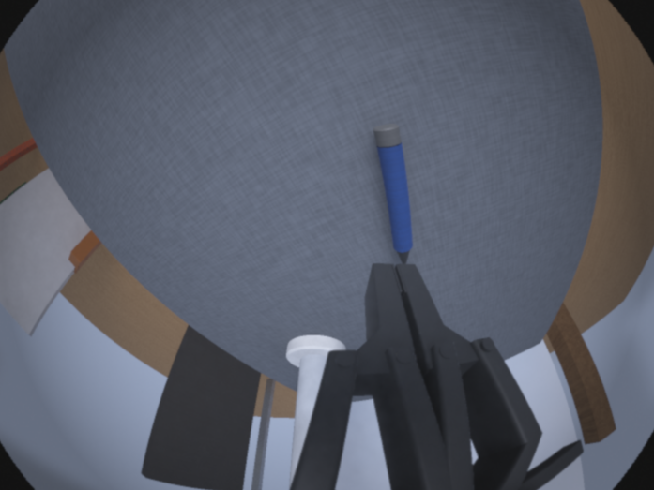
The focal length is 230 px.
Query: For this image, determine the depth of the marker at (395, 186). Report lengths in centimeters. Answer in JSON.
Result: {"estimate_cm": 15.5}
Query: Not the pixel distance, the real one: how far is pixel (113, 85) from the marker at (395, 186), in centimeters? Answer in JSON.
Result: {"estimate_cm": 25.7}
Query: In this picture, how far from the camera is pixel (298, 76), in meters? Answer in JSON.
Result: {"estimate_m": 0.125}
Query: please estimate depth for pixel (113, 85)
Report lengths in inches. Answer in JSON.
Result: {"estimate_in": 4.2}
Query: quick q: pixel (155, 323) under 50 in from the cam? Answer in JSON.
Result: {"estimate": false}
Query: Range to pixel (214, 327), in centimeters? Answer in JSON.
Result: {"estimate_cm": 31.4}
